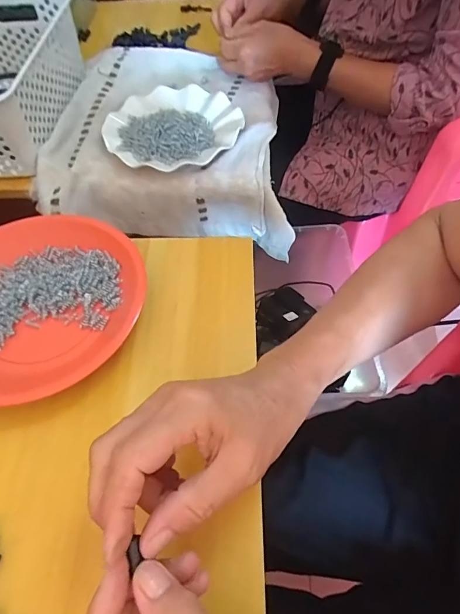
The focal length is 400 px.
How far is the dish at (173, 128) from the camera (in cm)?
55.4
